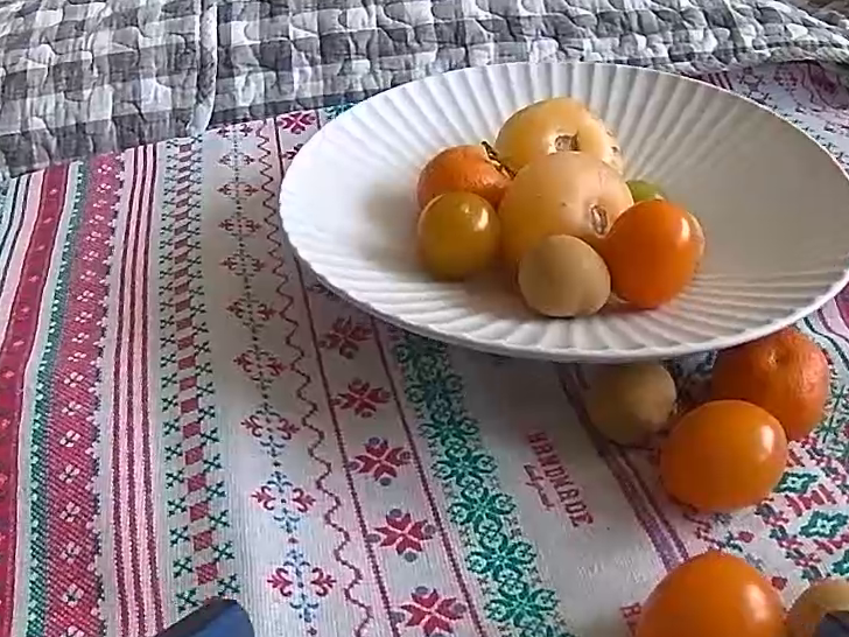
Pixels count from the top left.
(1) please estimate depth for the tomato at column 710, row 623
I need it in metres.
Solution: 0.196 metres
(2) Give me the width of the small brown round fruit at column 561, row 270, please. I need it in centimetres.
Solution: 2.8 centimetres
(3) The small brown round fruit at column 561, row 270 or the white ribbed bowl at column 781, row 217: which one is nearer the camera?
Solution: The small brown round fruit
